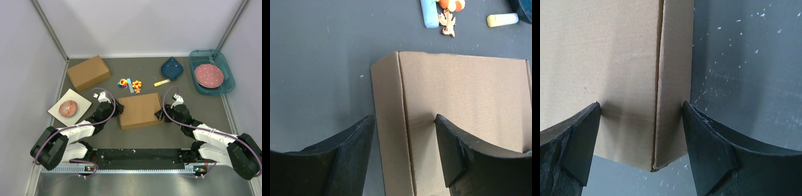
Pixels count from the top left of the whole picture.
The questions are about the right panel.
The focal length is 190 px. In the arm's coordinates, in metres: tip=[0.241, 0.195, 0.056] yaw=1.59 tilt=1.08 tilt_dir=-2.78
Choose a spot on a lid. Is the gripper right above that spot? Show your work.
Lid: at (579, 36)
Where the gripper would land: (641, 106)
Gap right in the picture ≈ -0.054 m
Gap up in the picture ≈ 0.061 m
Picture right, in the arm's axes = (cos(yaw), sin(yaw)) = (cos(1.59), sin(1.59)) = (-0.019, 1.000)
Picture up, in the arm's axes = (-sin(yaw), cos(yaw)) = (-1.000, -0.019)
Move = gap right × picture right + gap up × picture up = -0.054 × (-0.019, 1.000) + 0.061 × (-1.000, -0.019) = (-0.060, -0.055) m
Goal = tip + move = (0.241, 0.195) + (-0.060, -0.055) = (0.181, 0.140) m
Length of the move = √((-0.060)² + (-0.055)²) = 0.081 m
Lined up (within 0.02 m)? 0.081 ≥ 0.02, so no
